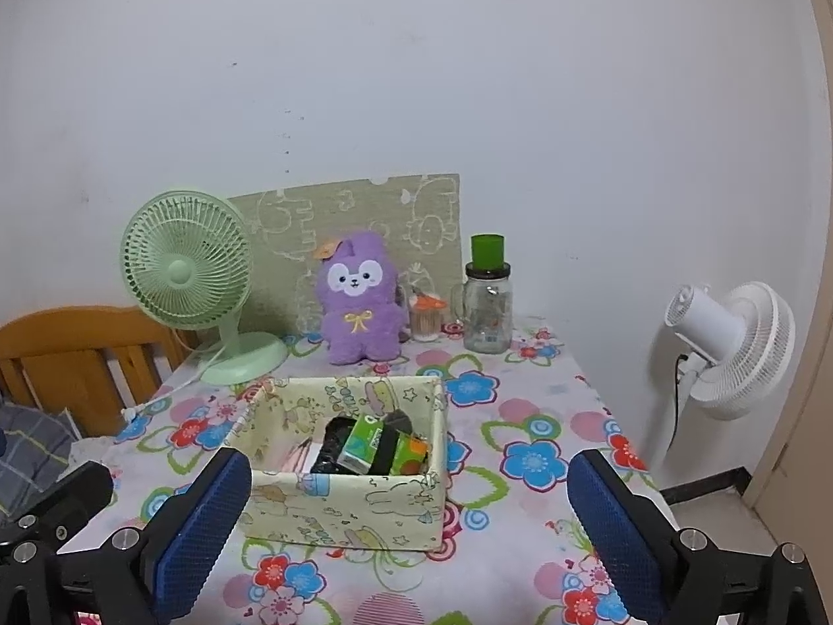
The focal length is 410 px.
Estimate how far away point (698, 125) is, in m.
0.600
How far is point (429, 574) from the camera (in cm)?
30.9
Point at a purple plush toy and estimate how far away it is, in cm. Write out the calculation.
Pixel: (365, 318)
Edge pixels: (319, 302), (395, 293)
Size in the image = sqrt((395 - 319)^2 + (302 - 293)^2) = 77 px
True size ≈ 12.8 cm
Distance from the camera = focal length * true size / size in the image = 410 * 12.8 / 77 = 68.2 cm
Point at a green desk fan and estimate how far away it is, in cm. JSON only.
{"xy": [186, 246], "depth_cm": 49.6}
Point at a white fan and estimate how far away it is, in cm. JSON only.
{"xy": [742, 338], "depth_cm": 57.5}
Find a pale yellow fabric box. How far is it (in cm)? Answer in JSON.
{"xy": [343, 511], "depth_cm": 30.4}
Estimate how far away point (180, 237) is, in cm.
49.1
